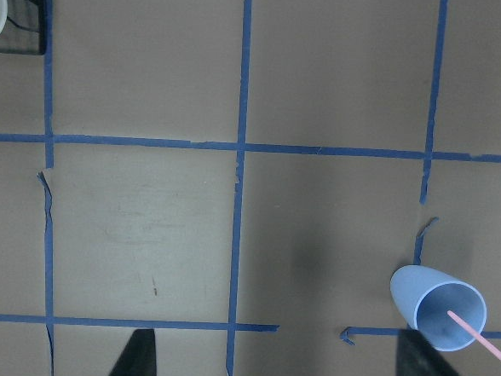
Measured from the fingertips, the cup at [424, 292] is 32.4 cm away.
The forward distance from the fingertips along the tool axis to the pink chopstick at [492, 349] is 20.1 cm.
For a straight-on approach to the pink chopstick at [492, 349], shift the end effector 22.5 cm to the right and 10.9 cm down.
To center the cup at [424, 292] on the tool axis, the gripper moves 18.4 cm to the right and 7.4 cm down.
